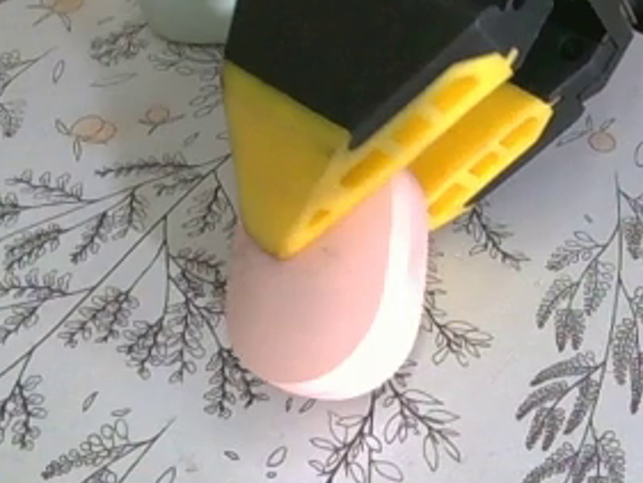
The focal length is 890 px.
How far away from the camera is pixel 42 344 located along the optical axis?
0.221 meters

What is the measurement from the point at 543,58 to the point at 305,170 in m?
0.068

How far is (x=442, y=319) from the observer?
0.720ft

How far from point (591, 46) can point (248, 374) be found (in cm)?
10.9

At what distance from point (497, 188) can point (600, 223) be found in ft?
0.097

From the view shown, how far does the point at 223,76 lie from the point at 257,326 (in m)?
0.053

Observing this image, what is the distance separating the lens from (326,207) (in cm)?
18.0

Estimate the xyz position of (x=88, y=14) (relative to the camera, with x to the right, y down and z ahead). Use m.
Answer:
(-0.079, -0.078, 0.307)

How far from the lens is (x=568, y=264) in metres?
0.228

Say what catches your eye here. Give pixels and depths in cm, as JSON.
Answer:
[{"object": "pink charging case", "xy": [328, 307], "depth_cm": 18.6}]

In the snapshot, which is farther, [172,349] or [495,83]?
[172,349]

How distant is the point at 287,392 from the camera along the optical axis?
0.209 metres

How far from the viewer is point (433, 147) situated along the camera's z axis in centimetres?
20.5

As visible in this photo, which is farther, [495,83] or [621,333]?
[621,333]

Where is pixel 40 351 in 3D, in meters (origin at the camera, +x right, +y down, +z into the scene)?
(-0.065, 0.025, 0.220)

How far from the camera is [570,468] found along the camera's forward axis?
0.634ft

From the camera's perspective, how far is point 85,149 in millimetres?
264
